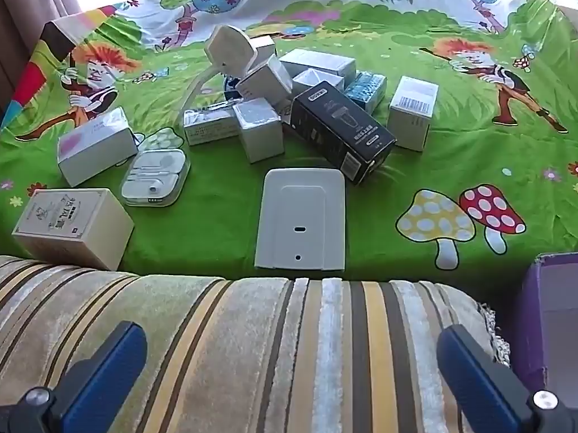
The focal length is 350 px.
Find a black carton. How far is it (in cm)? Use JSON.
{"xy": [343, 132], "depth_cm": 26.2}
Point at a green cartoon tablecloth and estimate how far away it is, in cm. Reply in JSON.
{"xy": [541, 143], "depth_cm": 30.5}
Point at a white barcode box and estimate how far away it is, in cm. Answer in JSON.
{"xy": [414, 112], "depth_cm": 28.0}
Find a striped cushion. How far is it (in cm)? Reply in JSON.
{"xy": [258, 408], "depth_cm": 11.7}
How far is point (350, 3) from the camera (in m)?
0.560
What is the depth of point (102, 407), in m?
0.074
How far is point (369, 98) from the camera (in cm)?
32.0
